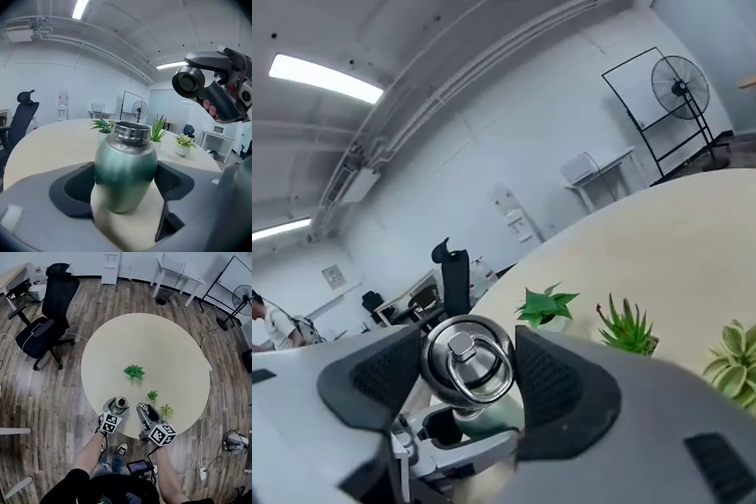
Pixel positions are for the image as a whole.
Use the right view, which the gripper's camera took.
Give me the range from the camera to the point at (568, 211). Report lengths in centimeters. 252.8
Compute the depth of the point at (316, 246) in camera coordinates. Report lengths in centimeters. 280.6
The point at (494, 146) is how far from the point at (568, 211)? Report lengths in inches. 55.5
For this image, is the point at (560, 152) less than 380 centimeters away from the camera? yes
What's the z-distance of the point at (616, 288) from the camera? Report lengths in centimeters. 35.2
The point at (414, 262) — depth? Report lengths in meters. 3.220
